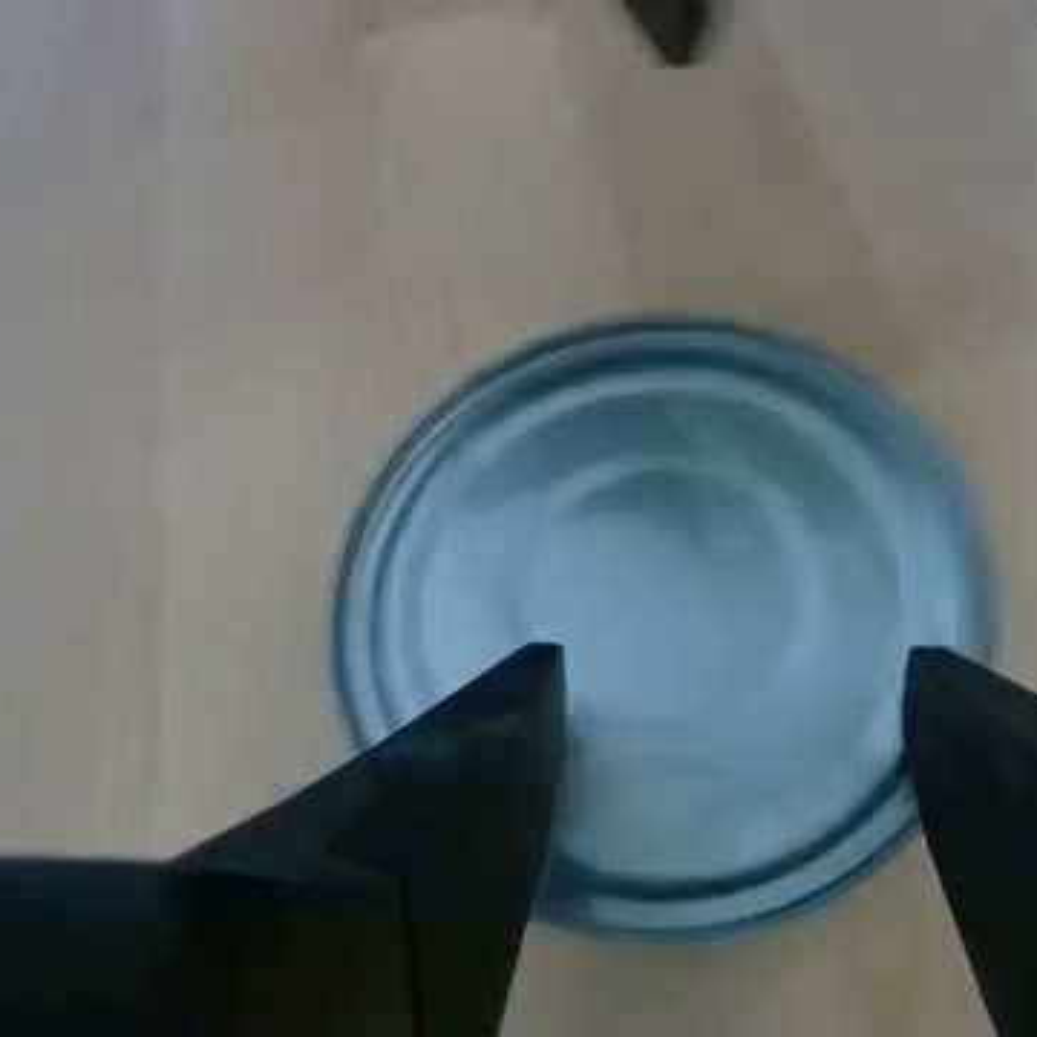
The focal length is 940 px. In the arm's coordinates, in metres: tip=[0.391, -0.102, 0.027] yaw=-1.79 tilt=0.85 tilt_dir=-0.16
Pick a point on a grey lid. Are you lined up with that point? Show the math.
Grey lid: at (666, 661)
Going straight down, the gripper lands at: (736, 703)
Offset right in the picture: about -0.008 m
Offset up in the picture: about 0.005 m
Picture right, in the arm's axes = (cos(yaw), sin(yaw)) = (cos(-1.79), sin(-1.79)) = (-0.217, -0.976)
Picture up, in the arm's axes = (-sin(yaw), cos(yaw)) = (0.976, -0.217)
Move = offset right * picture right + offset up * picture up = -0.008 * (-0.217, -0.976) + 0.005 * (0.976, -0.217) = (0.007, 0.007) m
New position = tip + move = (0.391, -0.102) + (0.007, 0.007) = (0.398, -0.095) m
Distance to move = sqrt(0.007^2 + 0.007^2) = 0.010 m
Lined up (within 0.02 m)? 0.010 < 0.02, so yes
